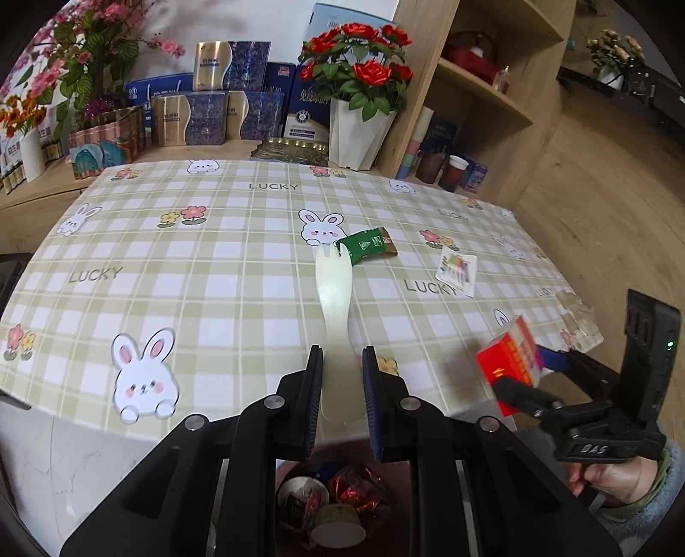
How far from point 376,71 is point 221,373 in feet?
1.931

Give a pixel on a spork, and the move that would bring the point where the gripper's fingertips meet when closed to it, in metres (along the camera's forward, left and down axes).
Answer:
(336,325), offset (0.013, 0.002, -0.013)

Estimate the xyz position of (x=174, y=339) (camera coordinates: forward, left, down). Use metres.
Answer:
(0.217, 0.162, 0.053)

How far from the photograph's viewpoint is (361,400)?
0.402 feet

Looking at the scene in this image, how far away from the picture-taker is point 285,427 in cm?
7.1

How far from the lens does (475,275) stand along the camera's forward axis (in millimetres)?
419

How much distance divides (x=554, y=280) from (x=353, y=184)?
576 millimetres

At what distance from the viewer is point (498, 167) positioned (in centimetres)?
74.5

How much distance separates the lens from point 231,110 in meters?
0.611

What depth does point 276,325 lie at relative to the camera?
26.1cm

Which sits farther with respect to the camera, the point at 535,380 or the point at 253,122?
the point at 253,122

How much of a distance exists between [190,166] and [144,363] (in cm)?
44.5

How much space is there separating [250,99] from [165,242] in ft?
1.869

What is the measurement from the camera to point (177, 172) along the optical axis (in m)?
0.434

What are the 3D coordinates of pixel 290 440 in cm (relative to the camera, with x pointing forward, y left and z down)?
(6.6, 1.4, 4.5)

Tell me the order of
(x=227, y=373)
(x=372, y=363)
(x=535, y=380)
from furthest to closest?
(x=227, y=373), (x=535, y=380), (x=372, y=363)

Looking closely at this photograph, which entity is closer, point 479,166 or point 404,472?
point 404,472

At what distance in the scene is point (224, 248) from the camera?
0.317 m
